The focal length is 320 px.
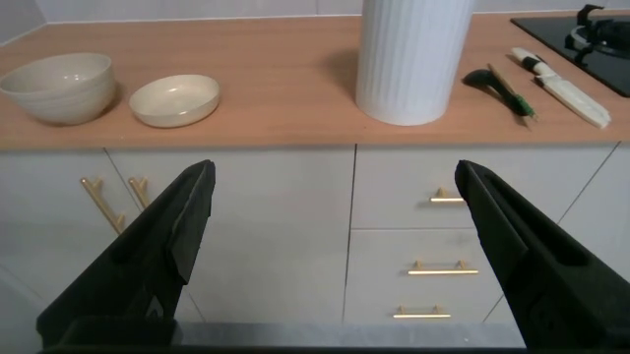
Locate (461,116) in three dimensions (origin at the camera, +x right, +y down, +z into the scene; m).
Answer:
(0.209, -0.086, 0.459)

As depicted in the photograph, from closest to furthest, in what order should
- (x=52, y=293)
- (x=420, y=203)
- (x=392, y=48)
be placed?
(x=392, y=48), (x=420, y=203), (x=52, y=293)

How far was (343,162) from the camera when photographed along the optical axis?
48.5cm

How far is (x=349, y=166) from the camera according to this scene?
49.2 centimetres

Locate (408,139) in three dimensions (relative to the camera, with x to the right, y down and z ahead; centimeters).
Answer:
(12.9, -5.2, 44.3)

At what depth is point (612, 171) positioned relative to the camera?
1.590 feet

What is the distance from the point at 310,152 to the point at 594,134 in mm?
380

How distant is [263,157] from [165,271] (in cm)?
39.7

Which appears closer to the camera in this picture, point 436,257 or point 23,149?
point 23,149

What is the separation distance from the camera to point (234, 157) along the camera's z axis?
48.0 centimetres

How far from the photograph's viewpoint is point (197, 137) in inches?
17.51

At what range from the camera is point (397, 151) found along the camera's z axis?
47.4 centimetres

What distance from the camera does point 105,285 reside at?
0.231 feet

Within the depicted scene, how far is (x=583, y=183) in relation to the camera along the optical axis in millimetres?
504

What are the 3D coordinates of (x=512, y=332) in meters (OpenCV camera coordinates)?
(0.558, 0.441, 0.903)

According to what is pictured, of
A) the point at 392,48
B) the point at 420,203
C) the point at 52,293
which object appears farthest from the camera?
the point at 52,293

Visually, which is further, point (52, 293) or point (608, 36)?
point (52, 293)

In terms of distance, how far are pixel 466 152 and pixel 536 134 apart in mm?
89

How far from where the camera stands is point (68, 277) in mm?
777

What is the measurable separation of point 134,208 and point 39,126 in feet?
0.61

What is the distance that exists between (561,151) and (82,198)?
761 millimetres

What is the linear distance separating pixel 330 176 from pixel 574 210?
43.3cm
